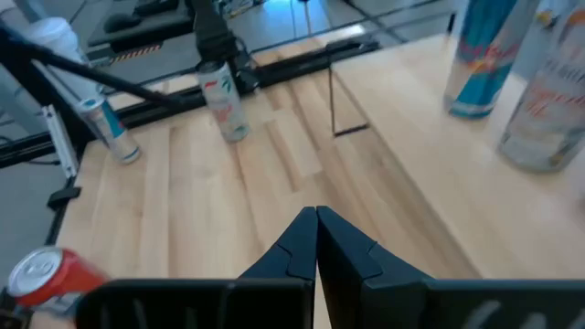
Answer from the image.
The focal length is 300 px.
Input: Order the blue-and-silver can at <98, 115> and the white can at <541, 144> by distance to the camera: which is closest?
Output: white can
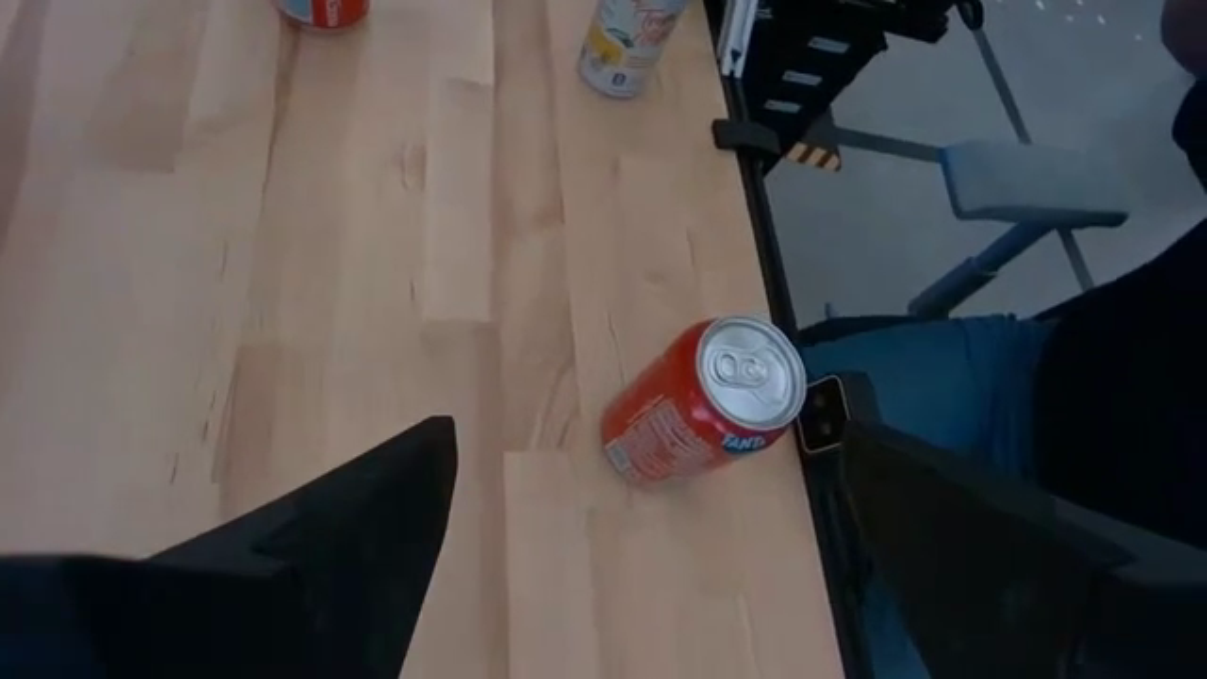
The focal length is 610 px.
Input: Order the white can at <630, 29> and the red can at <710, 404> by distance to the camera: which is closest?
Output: red can
